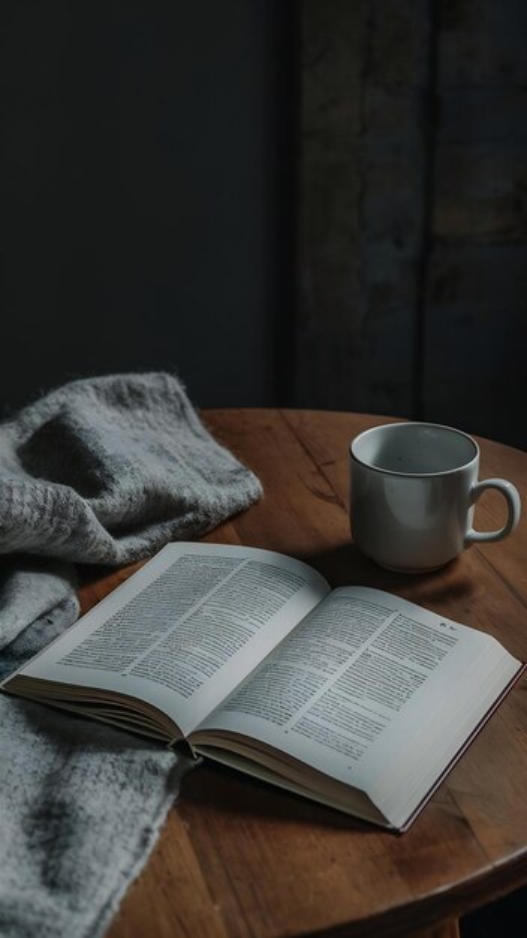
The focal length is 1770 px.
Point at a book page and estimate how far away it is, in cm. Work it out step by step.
Pixel: (361, 687)
Edge pixels: (193, 734), (505, 651)
Apparent size = √((505 - 193)² + (734 - 651)²) = 323 px
True size ≈ 18.7 cm
Depth = focal length × true size / apparent size = 1770 × 18.7 / 323 = 102.5 cm
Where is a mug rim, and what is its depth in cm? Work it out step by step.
Pixel: (413, 424)
Edge pixels: (349, 447), (478, 450)
Apparent size = √((478 - 349)² + (450 - 447)²) = 129 px
True size ≈ 8.9 cm
Depth = focal length × true size / apparent size = 1770 × 8.9 / 129 = 122.1 cm
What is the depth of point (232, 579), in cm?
113.4
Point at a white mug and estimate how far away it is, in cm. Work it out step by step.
Pixel: (419, 495)
Edge pixels: (351, 463), (506, 535)
Apparent size = √((506 - 351)² + (535 - 463)²) = 171 px
True size ≈ 11.2 cm
Depth = focal length × true size / apparent size = 1770 × 11.2 / 171 = 115.9 cm
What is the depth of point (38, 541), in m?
1.139
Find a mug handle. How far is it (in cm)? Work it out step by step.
Pixel: (511, 505)
Edge pixels: (487, 540), (505, 480)
Apparent size = √((505 - 487)² + (540 - 480)²) = 63 px
True size ≈ 4.1 cm
Depth = focal length × true size / apparent size = 1770 × 4.1 / 63 = 115.2 cm
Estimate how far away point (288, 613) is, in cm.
110.2
